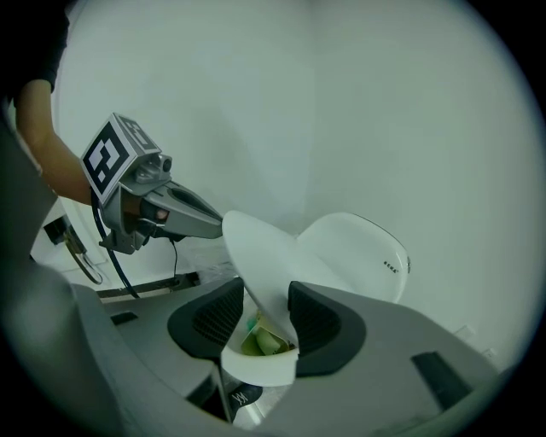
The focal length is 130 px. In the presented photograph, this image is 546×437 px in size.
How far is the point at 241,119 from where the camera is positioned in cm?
49.6

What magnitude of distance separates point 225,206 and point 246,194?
0.413ft

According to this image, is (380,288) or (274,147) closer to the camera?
(380,288)

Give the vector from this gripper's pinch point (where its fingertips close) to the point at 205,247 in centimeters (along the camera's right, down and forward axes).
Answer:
(-39.2, 12.1, 59.2)

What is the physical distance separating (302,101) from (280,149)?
1.046 feet

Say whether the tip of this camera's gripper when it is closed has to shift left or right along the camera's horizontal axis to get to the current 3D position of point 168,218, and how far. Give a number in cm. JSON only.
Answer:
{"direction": "left", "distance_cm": 12.5}

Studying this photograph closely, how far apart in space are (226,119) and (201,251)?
2.313ft

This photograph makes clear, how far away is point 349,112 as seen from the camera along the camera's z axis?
0.460 metres

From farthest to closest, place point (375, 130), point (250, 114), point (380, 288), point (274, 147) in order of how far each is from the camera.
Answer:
1. point (274, 147)
2. point (250, 114)
3. point (375, 130)
4. point (380, 288)

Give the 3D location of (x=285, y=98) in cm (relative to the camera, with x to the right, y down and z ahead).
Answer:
(6.4, -62.4, 52.5)

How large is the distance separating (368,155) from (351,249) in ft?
1.413

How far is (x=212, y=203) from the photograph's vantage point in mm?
613

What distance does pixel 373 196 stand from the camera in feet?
1.602

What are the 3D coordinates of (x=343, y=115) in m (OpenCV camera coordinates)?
(0.351, -0.513, 0.494)

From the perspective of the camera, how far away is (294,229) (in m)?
0.987

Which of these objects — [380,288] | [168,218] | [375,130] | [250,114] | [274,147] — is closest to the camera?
[168,218]

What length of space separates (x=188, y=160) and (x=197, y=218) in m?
0.491

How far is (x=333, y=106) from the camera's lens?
0.513 m

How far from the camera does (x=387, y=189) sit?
0.424m

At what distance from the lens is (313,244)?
1.461 ft

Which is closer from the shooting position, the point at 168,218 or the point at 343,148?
the point at 168,218

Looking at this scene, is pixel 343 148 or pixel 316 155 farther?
pixel 316 155

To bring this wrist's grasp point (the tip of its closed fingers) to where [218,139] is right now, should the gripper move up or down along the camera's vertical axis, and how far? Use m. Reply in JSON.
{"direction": "up", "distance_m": 0.404}

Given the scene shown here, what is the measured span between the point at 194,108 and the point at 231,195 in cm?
43.2

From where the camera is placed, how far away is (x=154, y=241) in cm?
53.5

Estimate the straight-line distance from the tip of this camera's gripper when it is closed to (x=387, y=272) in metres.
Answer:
0.342

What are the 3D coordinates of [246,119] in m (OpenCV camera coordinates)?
(-0.121, -0.462, 0.506)
